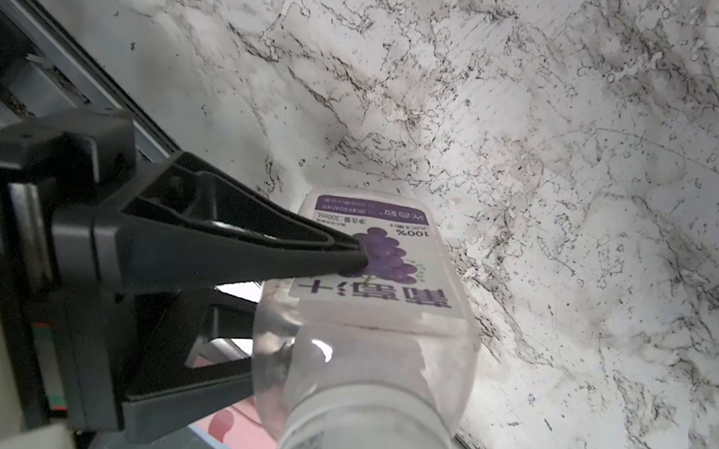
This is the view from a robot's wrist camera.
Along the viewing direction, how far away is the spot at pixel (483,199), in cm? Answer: 28.2 cm.
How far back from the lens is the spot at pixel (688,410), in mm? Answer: 316 mm.
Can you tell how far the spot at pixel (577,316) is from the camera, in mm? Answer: 298 mm.
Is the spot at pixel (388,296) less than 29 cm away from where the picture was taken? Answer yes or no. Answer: Yes.
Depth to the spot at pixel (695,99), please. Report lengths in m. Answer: 0.277 m.
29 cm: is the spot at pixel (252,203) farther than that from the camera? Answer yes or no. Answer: No.
